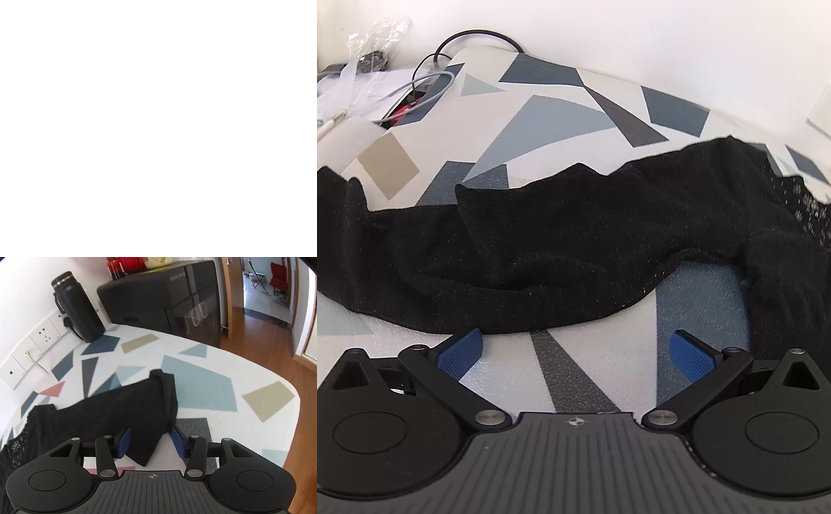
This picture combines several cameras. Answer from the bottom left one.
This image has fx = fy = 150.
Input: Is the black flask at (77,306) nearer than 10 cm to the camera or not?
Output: no
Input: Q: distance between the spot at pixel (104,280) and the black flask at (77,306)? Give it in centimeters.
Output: 18.1 cm
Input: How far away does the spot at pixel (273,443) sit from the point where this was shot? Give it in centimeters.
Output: 12.6 cm
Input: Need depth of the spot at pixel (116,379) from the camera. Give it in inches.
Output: 10.8 in
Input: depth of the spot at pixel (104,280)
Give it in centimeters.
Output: 39.5 cm
